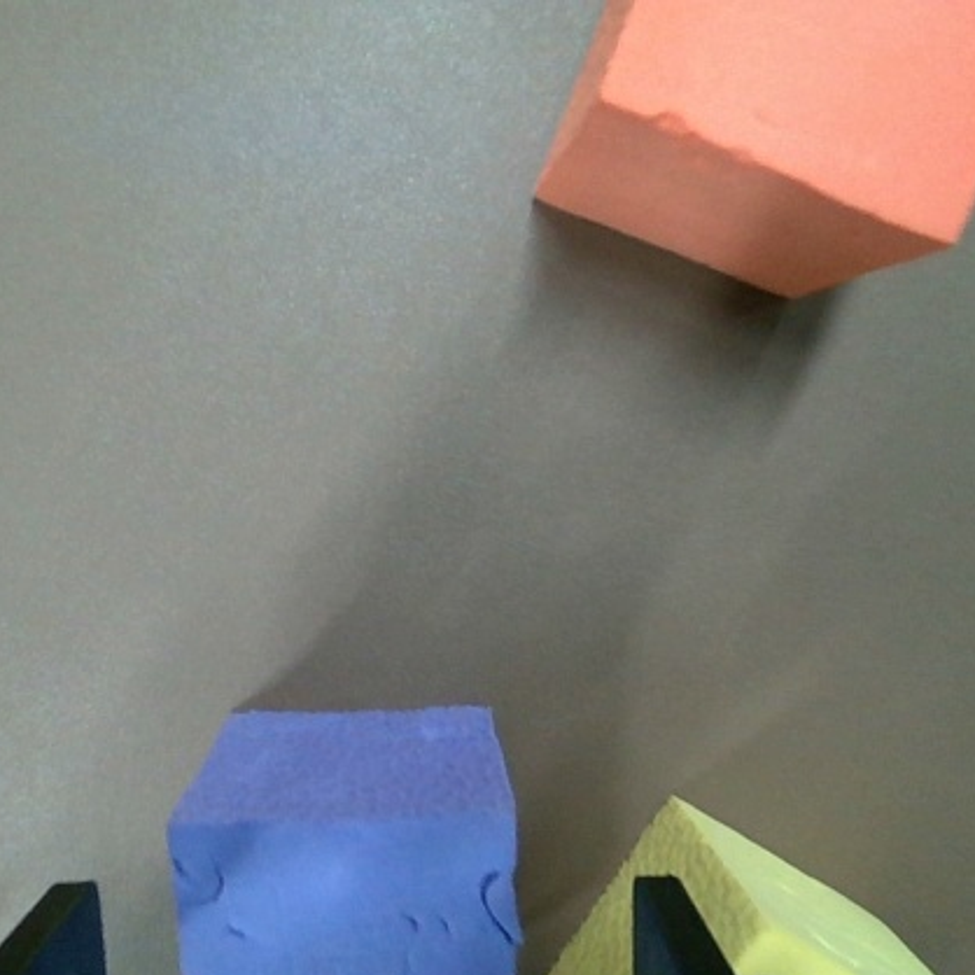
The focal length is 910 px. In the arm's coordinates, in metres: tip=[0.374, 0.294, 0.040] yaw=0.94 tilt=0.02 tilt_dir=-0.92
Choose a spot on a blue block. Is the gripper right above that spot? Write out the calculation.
Blue block: at (344, 845)
Going straight down, the gripper lands at: (370, 892)
Gap right in the image ≈ -0.003 m
Gap up in the image ≈ 0.015 m
Image right, in the arm's axes = (cos(yaw), sin(yaw)) = (cos(0.94), sin(0.94)) = (0.590, 0.808)
Image up, in the arm's axes = (-sin(yaw), cos(yaw)) = (-0.808, 0.590)
Move = gap right × image right + gap up × image up = -0.003 × (0.590, 0.808) + 0.015 × (-0.808, 0.590) = (-0.014, 0.006) m
Target = tip + move = (0.374, 0.294) + (-0.014, 0.006) = (0.360, 0.300) m
Length of the move = √((-0.014)² + 0.006²) = 0.015 m
Lined up (within 0.02 m)? 0.015 < 0.02, so yes
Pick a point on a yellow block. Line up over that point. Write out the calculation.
Yellow block: at (780, 922)
Going straight down, the gripper lands at: (370, 892)
Gap right in the image ≈ 0.074 m
Gap up in the image ≈ -0.006 m
Image right, in the arm's axes = (cos(yaw), sin(yaw)) = (cos(0.94), sin(0.94)) = (0.590, 0.808)
Image up, in the arm's axes = (-sin(yaw), cos(yaw)) = (-0.808, 0.590)
Move = gap right × image right + gap up × image up = 0.074 × (0.590, 0.808) + (-0.006) × (-0.808, 0.590) = (0.049, 0.056) m
Target = tip + move = (0.374, 0.294) + (0.049, 0.056) = (0.423, 0.350) m
Length of the move = √(0.049² + 0.056²) = 0.074 m
Lined up to begin with (within 0.02 m)? 0.074 ≥ 0.02, so no
